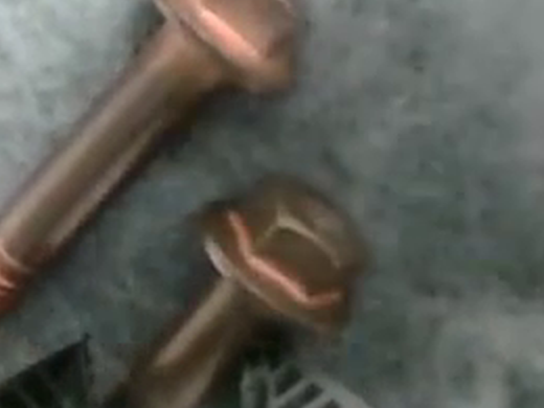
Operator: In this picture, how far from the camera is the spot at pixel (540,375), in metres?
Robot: 0.116 m
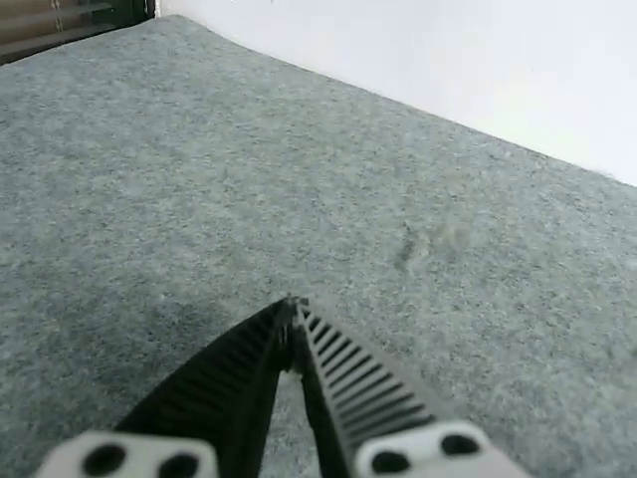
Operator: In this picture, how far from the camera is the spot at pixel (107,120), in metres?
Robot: 0.373 m
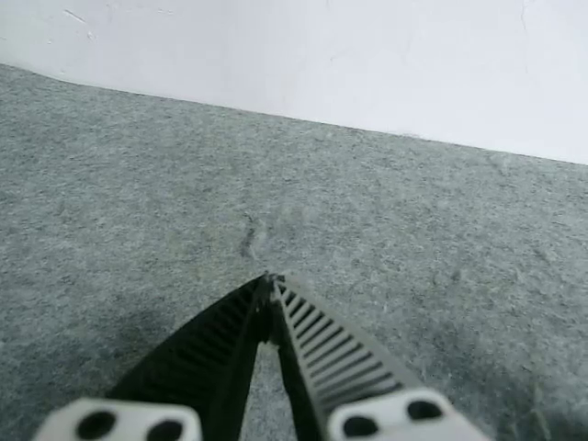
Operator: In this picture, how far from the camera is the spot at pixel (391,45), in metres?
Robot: 0.402 m
